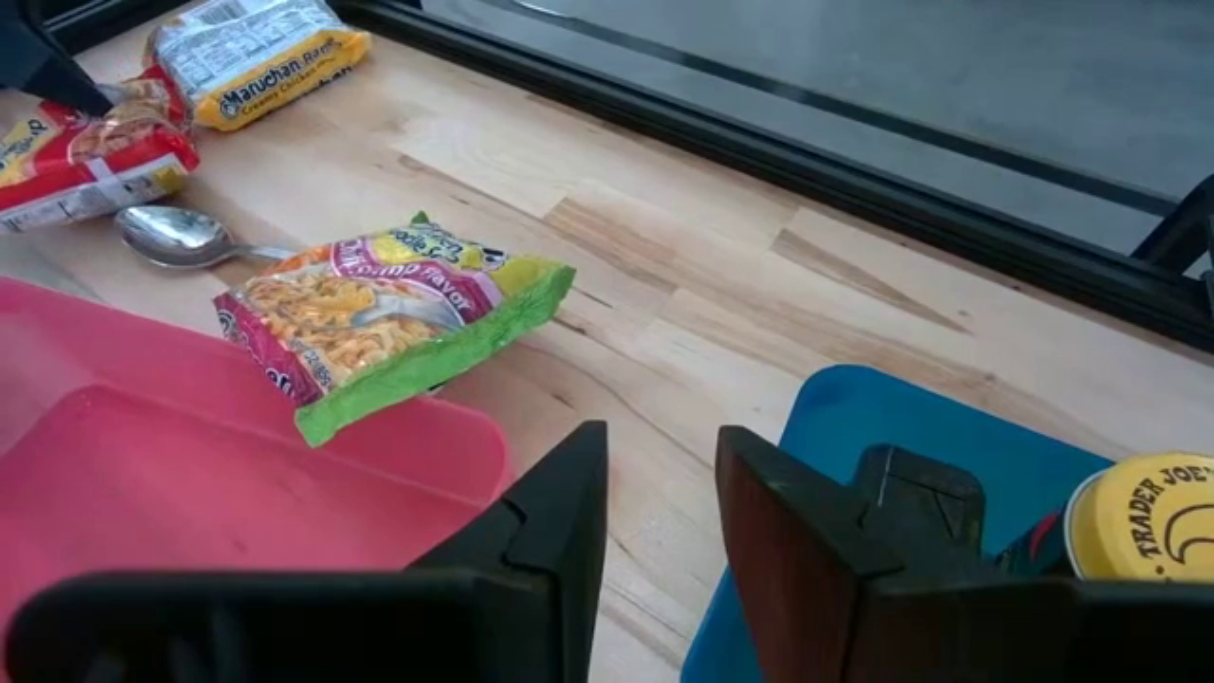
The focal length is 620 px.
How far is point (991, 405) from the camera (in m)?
0.270
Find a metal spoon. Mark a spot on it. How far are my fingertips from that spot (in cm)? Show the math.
Where the fingertips would meet: pixel (667, 449), depth ≈ 10.9 cm
Metal spoon: pixel (179, 238), depth ≈ 33.2 cm
Ahead = object depth − fingertip depth = 33.2 − 10.9 = 22.3 cm
Right of the fingertips ≈ -24.3 cm
Down from the fingertips ≈ -7.6 cm
Total distance = √(ahead² + right² + down²) = √(22.3² + (-24.3)² + (-7.6)²) = 33.8 cm
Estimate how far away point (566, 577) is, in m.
0.063
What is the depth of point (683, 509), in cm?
24.8
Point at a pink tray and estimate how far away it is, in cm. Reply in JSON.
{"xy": [165, 477], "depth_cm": 26.6}
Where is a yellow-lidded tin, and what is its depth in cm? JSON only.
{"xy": [1140, 509], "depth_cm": 12.9}
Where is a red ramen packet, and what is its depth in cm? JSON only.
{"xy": [86, 167], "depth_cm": 33.4}
